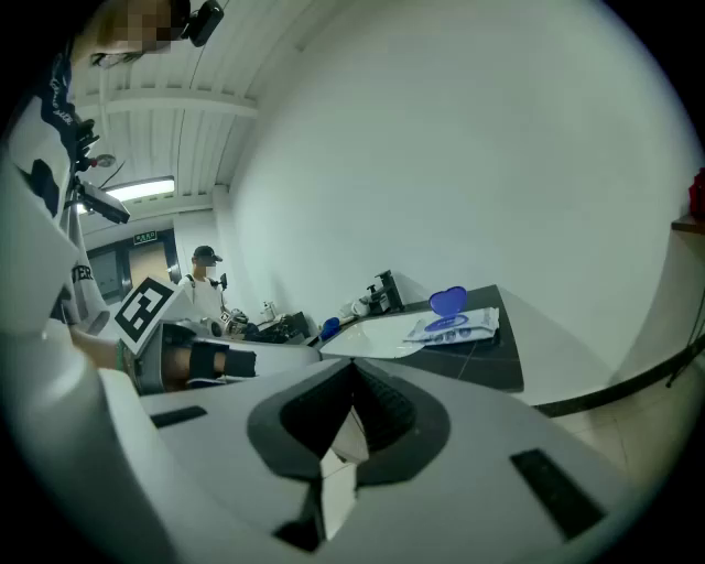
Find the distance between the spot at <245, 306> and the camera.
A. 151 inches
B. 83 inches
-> B.
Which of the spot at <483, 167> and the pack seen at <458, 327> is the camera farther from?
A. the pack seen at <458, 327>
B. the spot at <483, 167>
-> B.
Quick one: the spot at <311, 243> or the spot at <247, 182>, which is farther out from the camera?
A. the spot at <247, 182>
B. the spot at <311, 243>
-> A.
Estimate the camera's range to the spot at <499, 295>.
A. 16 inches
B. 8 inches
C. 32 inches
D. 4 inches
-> A.
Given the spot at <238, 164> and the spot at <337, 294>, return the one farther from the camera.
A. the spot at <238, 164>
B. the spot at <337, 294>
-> A.
